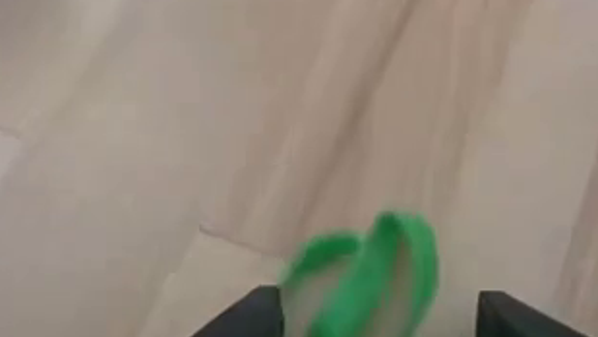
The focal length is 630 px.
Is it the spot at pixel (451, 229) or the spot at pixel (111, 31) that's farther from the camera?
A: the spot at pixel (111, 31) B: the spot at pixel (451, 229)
A
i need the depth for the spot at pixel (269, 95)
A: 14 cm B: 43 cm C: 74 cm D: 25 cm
A
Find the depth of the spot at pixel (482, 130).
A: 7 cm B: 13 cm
B
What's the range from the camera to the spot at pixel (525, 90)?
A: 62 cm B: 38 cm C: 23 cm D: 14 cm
D
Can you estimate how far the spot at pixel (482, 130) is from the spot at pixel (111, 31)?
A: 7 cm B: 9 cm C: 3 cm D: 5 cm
B
